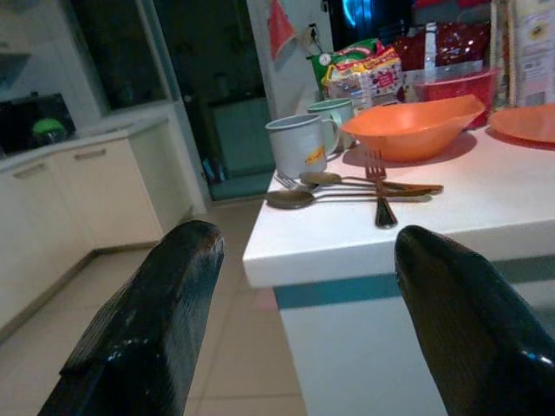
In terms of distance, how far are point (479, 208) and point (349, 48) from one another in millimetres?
513

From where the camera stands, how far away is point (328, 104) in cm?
61.3

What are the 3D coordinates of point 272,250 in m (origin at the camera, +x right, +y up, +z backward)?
(-0.008, -0.039, -0.328)

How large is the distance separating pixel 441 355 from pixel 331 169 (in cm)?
44.1

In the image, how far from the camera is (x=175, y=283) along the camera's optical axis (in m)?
0.07

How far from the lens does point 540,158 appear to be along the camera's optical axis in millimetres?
394

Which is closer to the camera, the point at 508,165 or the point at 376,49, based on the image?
the point at 508,165

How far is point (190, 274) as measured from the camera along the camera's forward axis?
74 millimetres

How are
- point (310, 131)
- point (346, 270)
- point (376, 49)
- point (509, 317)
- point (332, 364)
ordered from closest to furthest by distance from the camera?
point (509, 317) < point (346, 270) < point (332, 364) < point (310, 131) < point (376, 49)

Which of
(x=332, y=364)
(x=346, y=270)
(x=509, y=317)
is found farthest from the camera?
(x=332, y=364)

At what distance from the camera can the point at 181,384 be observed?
0.07 metres

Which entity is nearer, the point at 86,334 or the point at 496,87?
the point at 86,334

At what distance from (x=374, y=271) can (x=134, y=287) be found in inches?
10.67

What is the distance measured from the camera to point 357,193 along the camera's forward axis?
40.1 centimetres

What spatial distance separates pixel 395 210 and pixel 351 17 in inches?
21.95

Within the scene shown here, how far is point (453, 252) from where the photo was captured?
0.08 metres

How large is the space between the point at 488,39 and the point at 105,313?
27.52 inches

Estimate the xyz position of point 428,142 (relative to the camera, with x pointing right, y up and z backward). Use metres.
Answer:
(0.177, 0.078, -0.426)

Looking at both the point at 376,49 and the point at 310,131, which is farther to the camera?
the point at 376,49

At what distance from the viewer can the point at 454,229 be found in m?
0.29

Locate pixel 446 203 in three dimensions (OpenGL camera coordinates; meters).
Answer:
(0.159, 0.004, -0.342)

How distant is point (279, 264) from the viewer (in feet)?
1.04

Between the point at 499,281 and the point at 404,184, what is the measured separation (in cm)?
33.9
